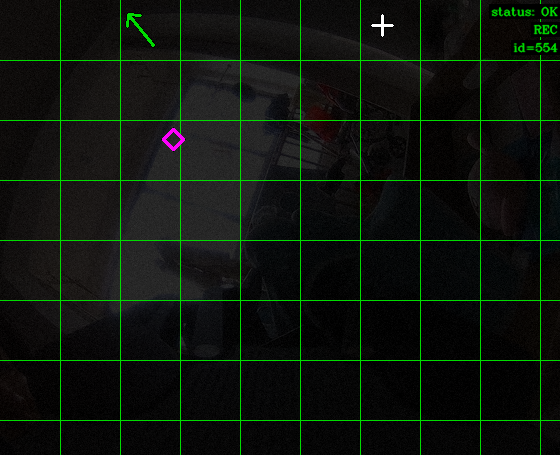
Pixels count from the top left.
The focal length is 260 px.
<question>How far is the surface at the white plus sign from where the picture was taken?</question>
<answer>The surface at the white plus sign sits about 134 cm away.</answer>
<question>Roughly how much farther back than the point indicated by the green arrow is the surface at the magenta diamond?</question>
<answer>151 cm more distance.</answer>
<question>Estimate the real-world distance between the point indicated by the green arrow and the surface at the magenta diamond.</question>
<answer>Best guess: 165 cm.</answer>
